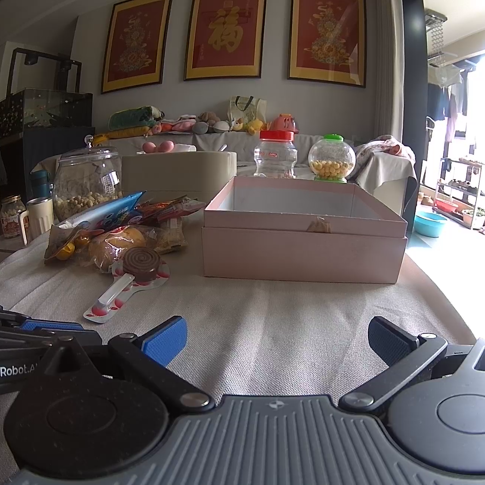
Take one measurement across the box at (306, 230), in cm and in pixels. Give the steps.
Physical span ~ 20.1 cm
Edge pixels: (202, 225), (404, 235)
Span in the image = sqrt((404 - 202)**2 + (235 - 225)**2) = 202 px
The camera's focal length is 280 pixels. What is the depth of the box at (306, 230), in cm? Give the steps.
Distance = focal length * physical span / span in the image = 280 * 20.1 / 202 = 27.9 cm
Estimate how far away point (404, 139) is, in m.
1.82
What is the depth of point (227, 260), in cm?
27.0
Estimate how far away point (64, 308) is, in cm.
18.8
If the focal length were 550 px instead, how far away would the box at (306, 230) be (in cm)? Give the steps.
Distance = focal length * physical span / span in the image = 550 * 20.1 / 202 = 54.7 cm
